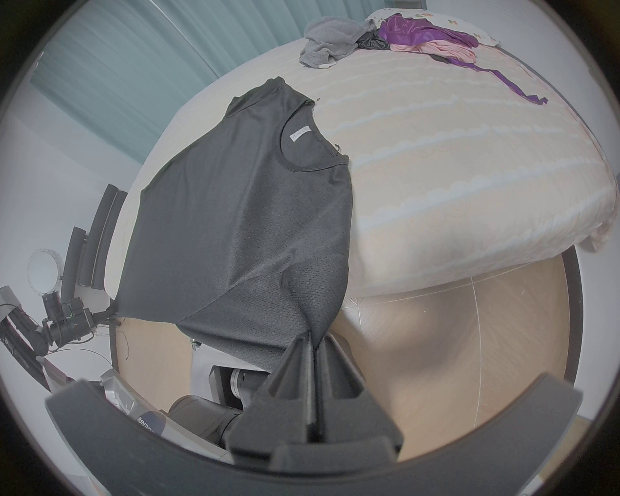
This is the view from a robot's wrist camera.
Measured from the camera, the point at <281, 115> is 22.8 centimetres away.
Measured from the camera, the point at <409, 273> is 15.2 centimetres away.
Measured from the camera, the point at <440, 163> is 14.2 centimetres away.
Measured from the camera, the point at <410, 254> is 14.2 centimetres away.
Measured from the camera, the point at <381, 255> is 14.8 centimetres away.
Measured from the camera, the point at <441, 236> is 13.3 centimetres away.
